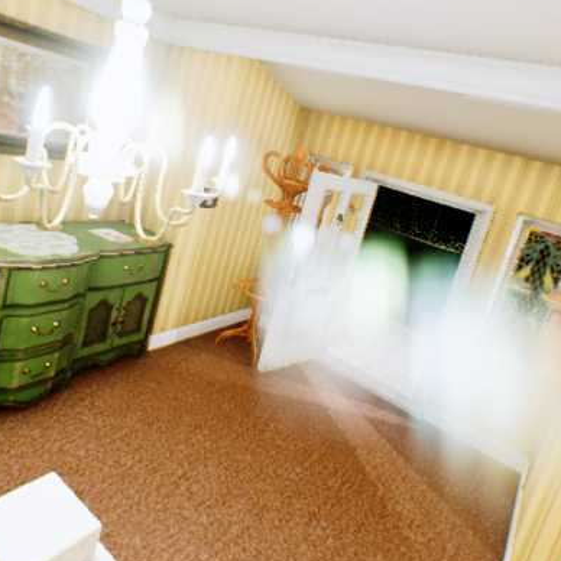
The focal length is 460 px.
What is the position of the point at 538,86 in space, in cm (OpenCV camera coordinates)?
(154, -117, 267)

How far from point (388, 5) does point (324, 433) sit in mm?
3499

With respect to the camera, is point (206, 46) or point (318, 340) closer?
point (206, 46)

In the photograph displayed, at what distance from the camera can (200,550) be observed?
9.71 feet

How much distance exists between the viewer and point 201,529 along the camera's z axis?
3.09 metres

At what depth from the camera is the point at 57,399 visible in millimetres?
3737

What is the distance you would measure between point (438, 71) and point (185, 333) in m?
3.66

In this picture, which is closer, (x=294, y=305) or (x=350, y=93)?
(x=350, y=93)

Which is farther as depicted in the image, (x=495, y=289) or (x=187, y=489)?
(x=495, y=289)

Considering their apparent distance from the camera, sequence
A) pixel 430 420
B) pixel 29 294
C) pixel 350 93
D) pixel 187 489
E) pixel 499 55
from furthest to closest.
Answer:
pixel 430 420 → pixel 350 93 → pixel 187 489 → pixel 29 294 → pixel 499 55

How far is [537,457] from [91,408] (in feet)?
11.5

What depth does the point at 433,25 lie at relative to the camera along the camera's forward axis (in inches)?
92.9

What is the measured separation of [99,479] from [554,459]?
282 centimetres

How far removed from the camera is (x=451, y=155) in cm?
462

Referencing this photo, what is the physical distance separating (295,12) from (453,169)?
8.41 ft

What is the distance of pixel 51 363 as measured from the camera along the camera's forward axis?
11.5 ft

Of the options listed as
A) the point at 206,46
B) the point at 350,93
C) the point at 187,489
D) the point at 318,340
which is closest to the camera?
the point at 187,489

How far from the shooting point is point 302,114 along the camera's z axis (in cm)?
542

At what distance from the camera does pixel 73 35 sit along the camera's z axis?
342cm

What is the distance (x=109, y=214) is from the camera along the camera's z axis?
449 centimetres

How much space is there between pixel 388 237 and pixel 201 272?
13.8 meters

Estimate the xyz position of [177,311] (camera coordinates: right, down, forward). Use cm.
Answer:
(-109, 29, 494)

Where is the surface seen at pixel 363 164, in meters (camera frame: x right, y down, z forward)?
(0.93, -1.33, 5.11)
